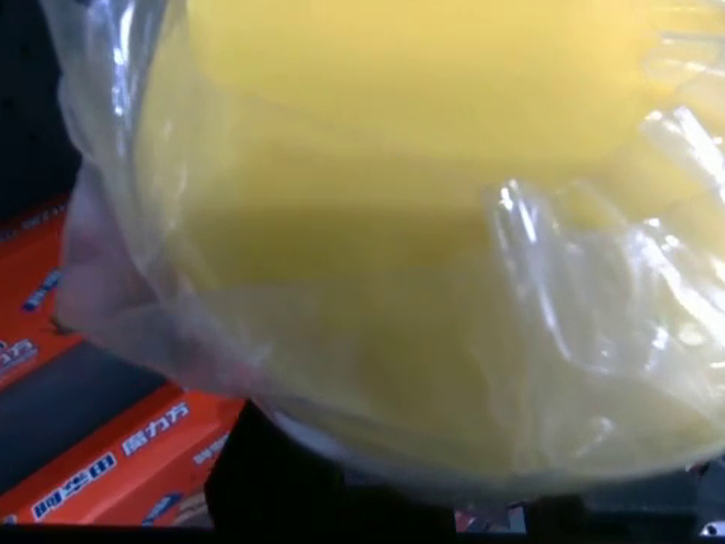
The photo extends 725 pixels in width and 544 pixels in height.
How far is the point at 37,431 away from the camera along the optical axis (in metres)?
0.355

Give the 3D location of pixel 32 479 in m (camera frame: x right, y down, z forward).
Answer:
(-0.152, 0.096, 0.231)

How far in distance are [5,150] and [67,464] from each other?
0.210m

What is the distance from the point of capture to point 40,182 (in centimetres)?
34.6

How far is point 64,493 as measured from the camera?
0.225m

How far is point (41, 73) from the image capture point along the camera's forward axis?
0.310 m

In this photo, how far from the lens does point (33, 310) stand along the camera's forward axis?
0.349 m

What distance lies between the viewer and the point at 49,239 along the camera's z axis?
32.8 centimetres

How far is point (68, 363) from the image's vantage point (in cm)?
38.1

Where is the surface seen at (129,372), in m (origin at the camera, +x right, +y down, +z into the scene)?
(-0.177, 0.076, 0.380)

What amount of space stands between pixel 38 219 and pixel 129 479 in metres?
0.197

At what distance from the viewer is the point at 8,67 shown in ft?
0.975

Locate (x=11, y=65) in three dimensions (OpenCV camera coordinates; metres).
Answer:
(-0.206, -0.121, 0.298)

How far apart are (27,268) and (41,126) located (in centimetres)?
9.3

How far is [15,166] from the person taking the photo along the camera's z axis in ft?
1.089
